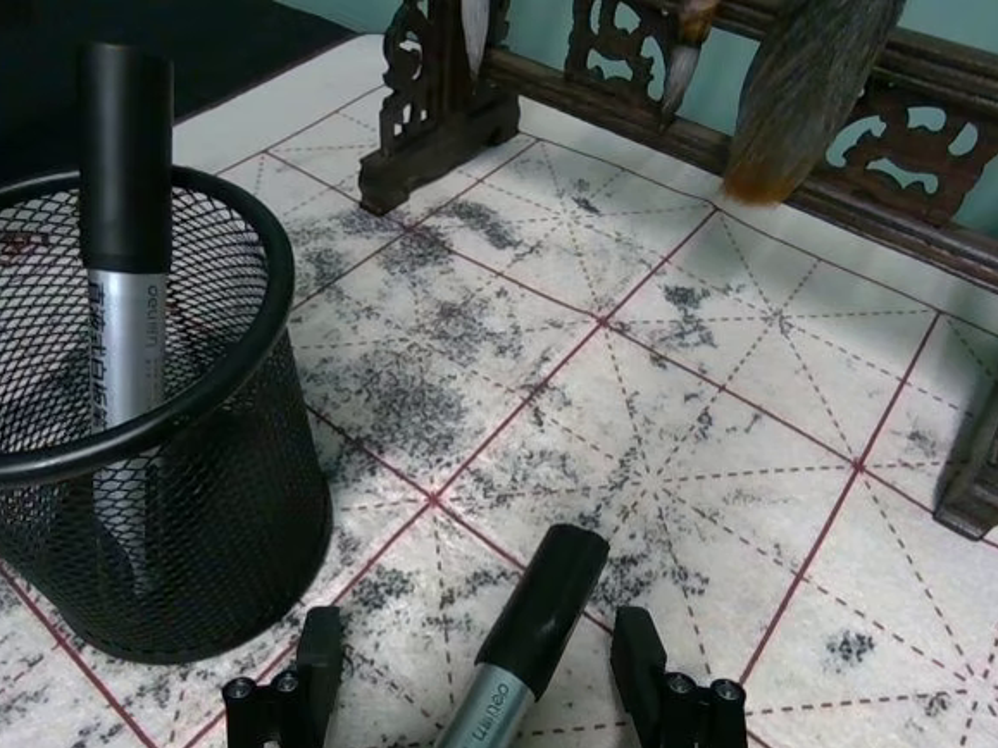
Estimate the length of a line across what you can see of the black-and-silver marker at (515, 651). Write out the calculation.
Physical size ~ 1.8 cm
Opposite edges: (488, 638), (554, 671)
Size in the image = sqrt((554 - 488)**2 + (671 - 638)**2) = 74 px
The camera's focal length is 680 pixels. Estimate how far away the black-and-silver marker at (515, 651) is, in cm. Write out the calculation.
Distance = focal length * physical size / size in the image = 680 * 1.8 / 74 = 16.5 cm
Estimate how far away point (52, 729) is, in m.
0.168
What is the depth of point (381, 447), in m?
0.223
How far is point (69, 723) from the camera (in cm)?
16.9
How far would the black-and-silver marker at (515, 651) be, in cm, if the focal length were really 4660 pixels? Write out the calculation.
Distance = focal length * physical size / size in the image = 4660 * 1.8 / 74 = 113.4 cm
